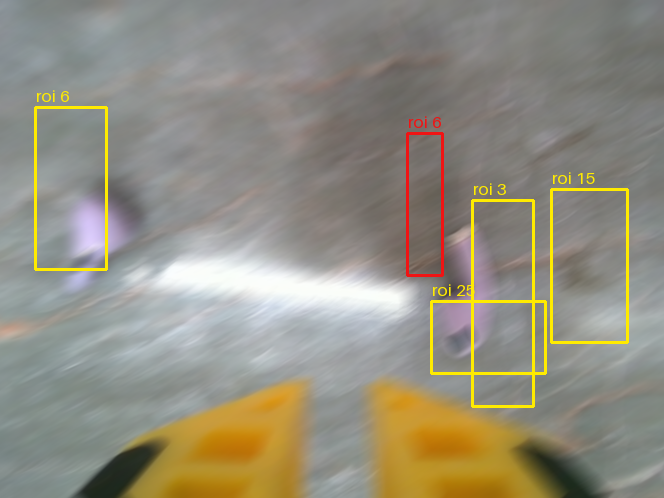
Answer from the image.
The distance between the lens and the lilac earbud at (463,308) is 0.11m.
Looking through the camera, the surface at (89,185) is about 0.12m away.
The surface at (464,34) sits 0.09m from the camera.
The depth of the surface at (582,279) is 0.11m.
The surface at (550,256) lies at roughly 0.11m from the camera.
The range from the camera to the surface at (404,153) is 0.10m.
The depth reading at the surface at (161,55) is 0.10m.
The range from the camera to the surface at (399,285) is 0.12m.
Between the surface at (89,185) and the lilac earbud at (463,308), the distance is 0.11m.
